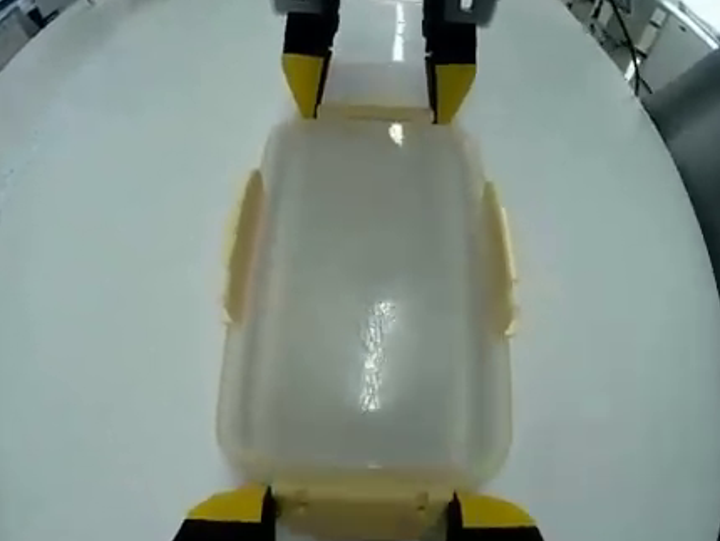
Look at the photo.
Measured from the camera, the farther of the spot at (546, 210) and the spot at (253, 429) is the spot at (546, 210).
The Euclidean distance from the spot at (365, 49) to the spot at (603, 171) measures 7.5 inches.
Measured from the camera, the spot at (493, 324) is 5.2 inches away.
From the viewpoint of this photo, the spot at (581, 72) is 9.9 inches away.
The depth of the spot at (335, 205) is 6.1 inches.
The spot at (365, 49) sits 9.2 inches from the camera.
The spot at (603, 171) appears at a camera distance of 7.5 inches.
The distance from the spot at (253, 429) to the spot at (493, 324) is 4.0 inches.
